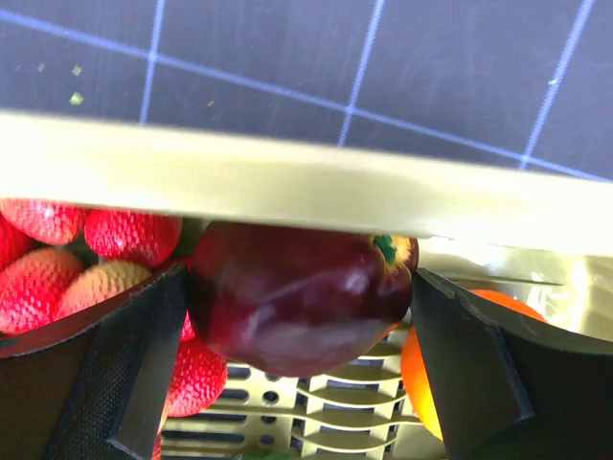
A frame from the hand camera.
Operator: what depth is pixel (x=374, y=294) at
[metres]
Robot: It's about 0.128 m away.
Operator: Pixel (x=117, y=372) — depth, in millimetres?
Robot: Approximately 96 mm.
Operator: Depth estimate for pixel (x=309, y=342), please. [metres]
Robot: About 0.126 m from the camera.
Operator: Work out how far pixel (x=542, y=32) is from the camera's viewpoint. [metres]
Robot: About 0.194 m.
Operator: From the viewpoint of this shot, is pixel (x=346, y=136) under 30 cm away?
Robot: yes
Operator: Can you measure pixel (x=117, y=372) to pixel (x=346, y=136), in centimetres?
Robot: ~15.5 cm
